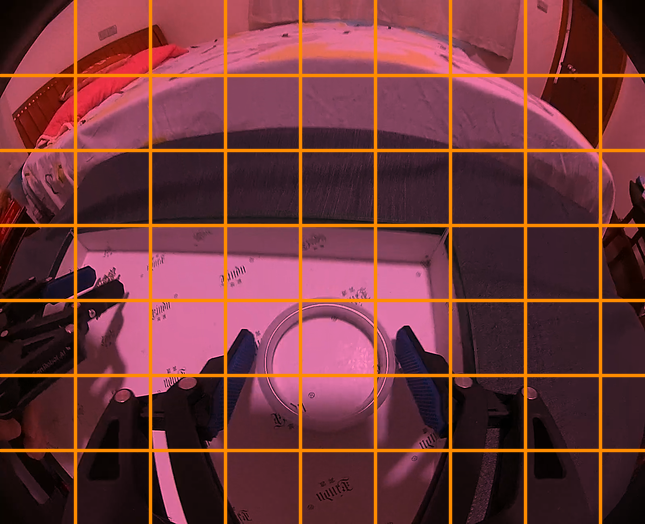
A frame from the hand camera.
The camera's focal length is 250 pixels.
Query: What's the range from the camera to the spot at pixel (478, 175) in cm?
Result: About 22.0 cm
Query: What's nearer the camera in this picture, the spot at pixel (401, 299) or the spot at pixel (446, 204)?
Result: The spot at pixel (401, 299)
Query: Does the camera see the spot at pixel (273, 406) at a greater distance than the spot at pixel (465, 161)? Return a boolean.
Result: False
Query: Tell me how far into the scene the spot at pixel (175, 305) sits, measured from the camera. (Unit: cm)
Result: About 14.0 cm
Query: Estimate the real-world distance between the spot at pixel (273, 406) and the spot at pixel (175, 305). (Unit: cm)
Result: About 9.0 cm
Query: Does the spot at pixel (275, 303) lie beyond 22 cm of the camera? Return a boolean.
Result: False
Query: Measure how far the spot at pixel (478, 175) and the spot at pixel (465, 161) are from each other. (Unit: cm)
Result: About 2.4 cm
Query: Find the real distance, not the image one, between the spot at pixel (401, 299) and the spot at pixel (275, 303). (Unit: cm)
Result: About 7.3 cm
